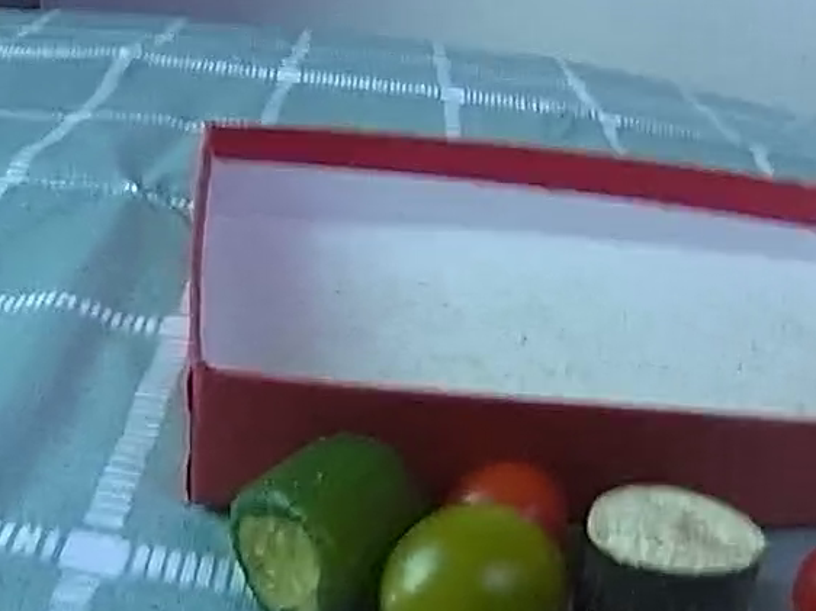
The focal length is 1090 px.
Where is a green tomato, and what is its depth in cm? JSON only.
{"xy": [471, 592], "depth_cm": 18.4}
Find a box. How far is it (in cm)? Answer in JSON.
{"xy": [786, 350], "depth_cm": 34.9}
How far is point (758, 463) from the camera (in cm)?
24.1
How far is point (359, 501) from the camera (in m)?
0.20
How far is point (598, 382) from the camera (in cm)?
31.0
